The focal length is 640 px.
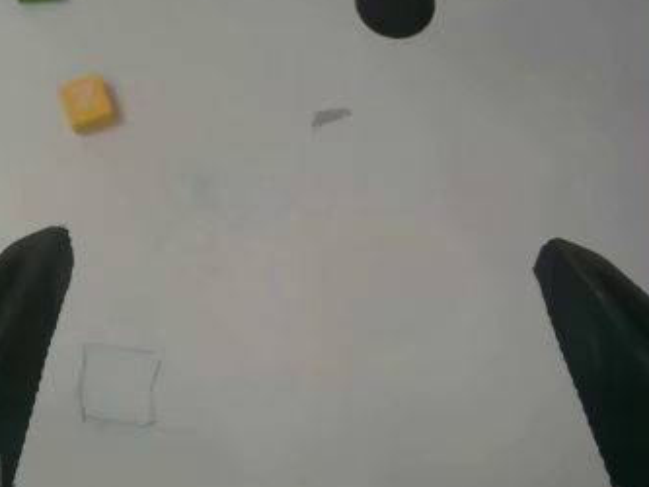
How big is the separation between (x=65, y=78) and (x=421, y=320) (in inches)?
11.72

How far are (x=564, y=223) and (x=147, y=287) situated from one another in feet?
0.96

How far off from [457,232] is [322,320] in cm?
11.3

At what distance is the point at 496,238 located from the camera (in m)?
0.46

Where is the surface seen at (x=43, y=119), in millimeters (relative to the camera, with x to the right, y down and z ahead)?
(-194, -86, 422)

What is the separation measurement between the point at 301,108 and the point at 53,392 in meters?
0.26

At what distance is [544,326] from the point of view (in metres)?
0.45

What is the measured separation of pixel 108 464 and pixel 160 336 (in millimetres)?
89

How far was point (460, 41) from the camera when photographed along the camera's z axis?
0.48 meters

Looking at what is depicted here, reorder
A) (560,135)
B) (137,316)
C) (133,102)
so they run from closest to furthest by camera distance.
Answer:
(137,316) → (133,102) → (560,135)

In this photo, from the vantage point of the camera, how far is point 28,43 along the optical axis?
0.43 m

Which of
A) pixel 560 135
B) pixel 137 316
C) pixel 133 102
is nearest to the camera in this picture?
pixel 137 316

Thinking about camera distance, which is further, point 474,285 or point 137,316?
point 474,285

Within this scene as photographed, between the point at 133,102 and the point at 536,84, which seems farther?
the point at 536,84

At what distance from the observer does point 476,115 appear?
0.47 m

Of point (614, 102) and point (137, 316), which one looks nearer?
point (137, 316)

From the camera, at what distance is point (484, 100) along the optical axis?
0.48 meters

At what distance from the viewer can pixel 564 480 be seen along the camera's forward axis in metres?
0.43

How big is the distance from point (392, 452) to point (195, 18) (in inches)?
13.04

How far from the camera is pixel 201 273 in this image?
1.376ft

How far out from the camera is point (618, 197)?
47.8cm

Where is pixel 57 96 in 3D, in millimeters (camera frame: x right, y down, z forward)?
(-186, -102, 427)

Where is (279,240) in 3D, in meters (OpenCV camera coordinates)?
(-0.032, -0.002, 0.433)
